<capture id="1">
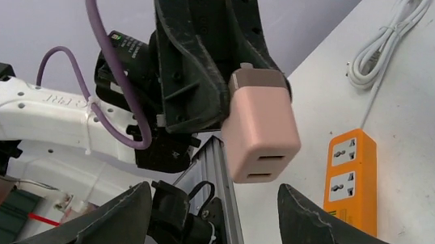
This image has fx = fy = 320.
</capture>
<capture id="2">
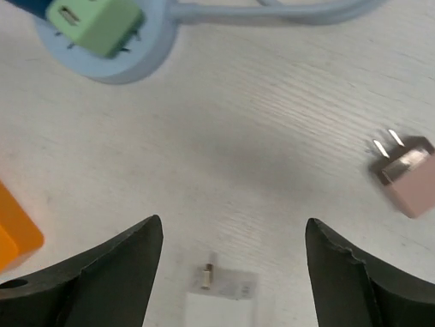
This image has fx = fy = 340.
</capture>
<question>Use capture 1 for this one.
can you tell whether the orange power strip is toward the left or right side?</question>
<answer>right</answer>
